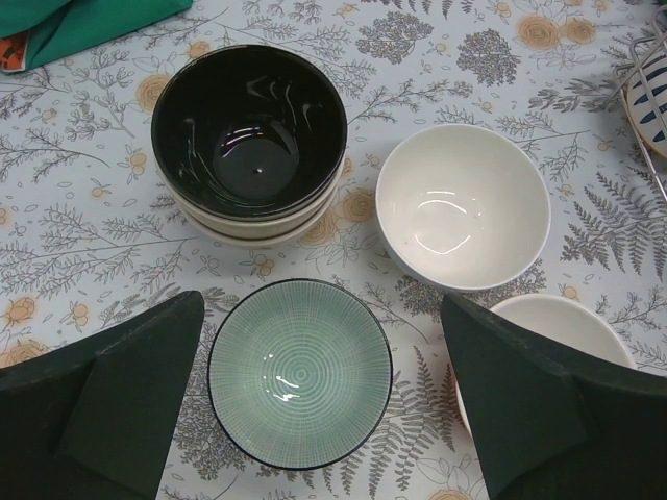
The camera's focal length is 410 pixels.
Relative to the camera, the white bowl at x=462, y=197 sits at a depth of 12.3 inches.
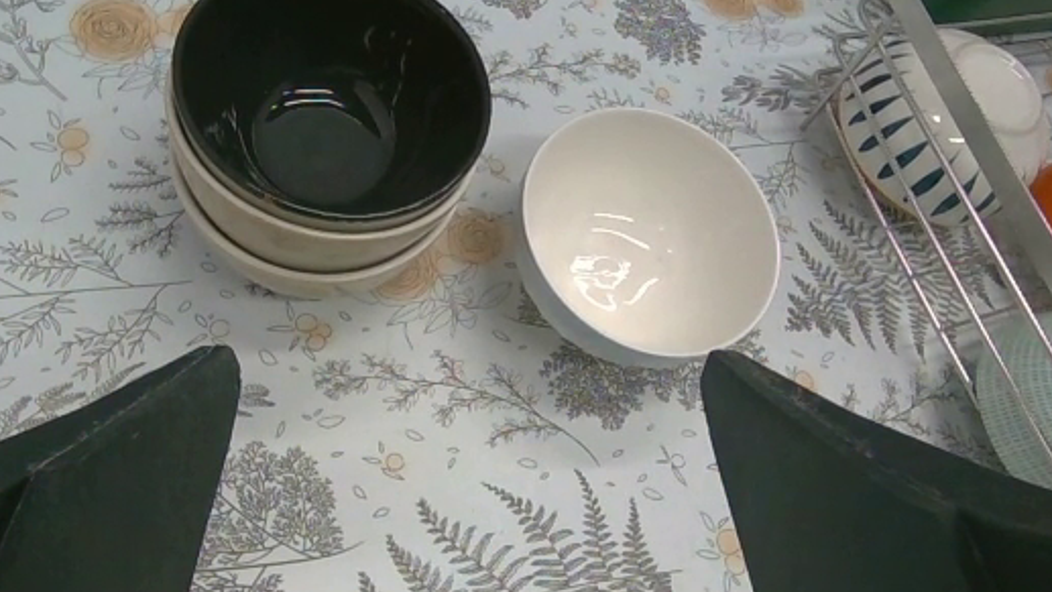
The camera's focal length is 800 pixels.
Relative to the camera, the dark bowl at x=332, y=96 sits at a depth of 12.8 inches.
